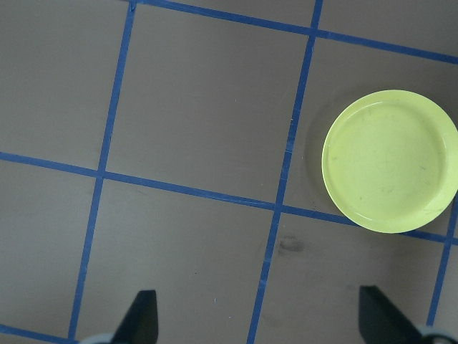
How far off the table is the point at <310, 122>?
0.0 cm
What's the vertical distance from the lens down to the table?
44.5 cm
